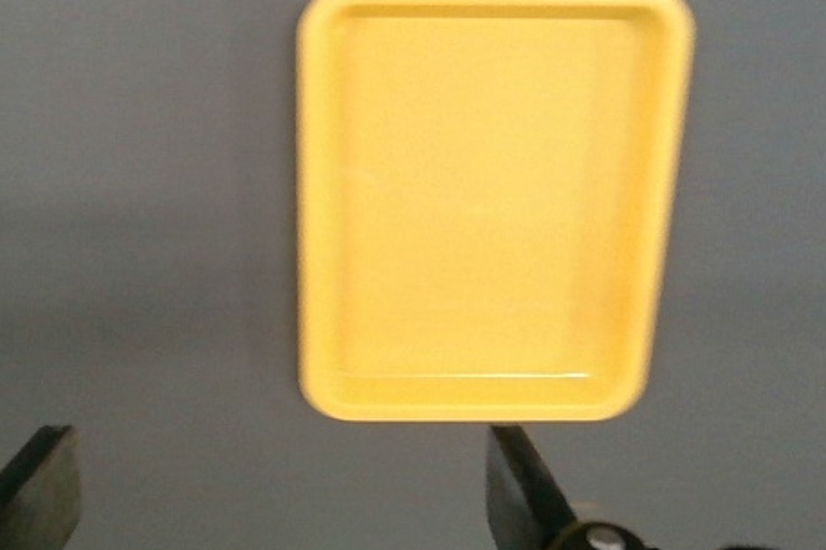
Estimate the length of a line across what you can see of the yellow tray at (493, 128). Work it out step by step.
Actual size ≈ 27.0 cm
Edges: (300, 200), (670, 204)
Size in pixels = √((670 − 300)² + (204 − 200)²) = 370 px
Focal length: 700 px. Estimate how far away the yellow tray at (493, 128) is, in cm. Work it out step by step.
Distance = focal length × actual size / size in pixels = 700 × 27.0 / 370 = 51.1 cm
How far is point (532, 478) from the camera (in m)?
0.124
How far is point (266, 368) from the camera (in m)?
0.578
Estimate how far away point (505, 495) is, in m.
0.132
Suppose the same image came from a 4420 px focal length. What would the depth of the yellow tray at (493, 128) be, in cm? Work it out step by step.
Distance = focal length × actual size / size in pixels = 4420 × 27.0 / 370 = 322.5 cm
